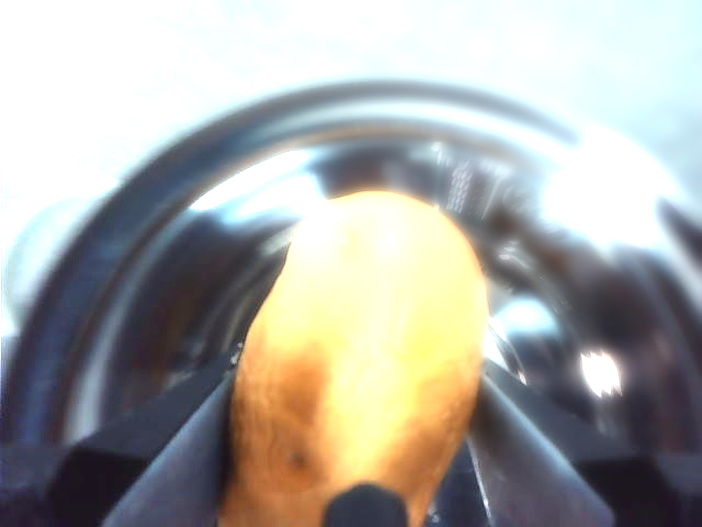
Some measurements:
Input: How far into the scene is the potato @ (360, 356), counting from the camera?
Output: 86 mm
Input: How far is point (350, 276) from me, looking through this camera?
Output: 92 mm
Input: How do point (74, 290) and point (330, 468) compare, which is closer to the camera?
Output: point (330, 468)
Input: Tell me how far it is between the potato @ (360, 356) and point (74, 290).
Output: 135 mm
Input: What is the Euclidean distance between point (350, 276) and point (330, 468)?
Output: 33 mm
